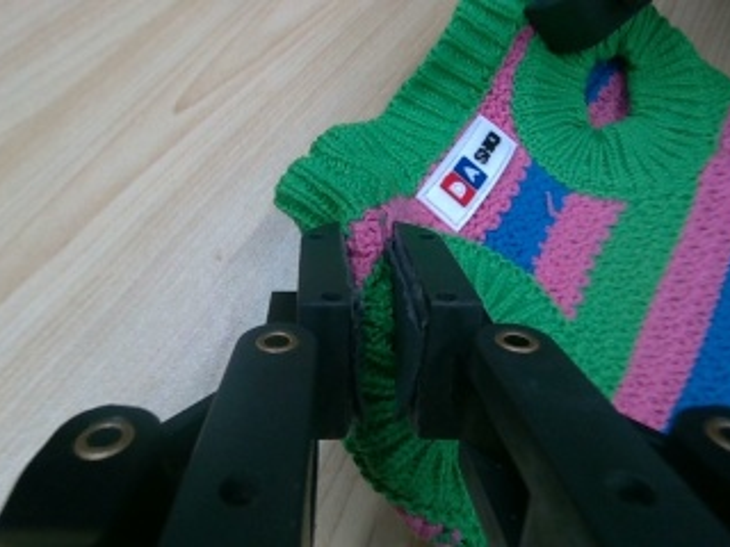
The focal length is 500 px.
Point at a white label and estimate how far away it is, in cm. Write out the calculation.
Location: (459, 185)
Edges: (446, 155), (491, 190)
Size in pixels = sqrt((491 - 446)^2 + (190 - 155)^2) = 57 px
Physical size: about 1.6 cm
Distance from the camera = focal length * physical size / size in pixels = 500 * 1.6 / 57 = 14.0 cm
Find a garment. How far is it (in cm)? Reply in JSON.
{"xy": [630, 247], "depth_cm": 12.7}
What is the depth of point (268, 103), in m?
0.170
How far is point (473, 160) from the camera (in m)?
0.140
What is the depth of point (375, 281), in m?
0.103
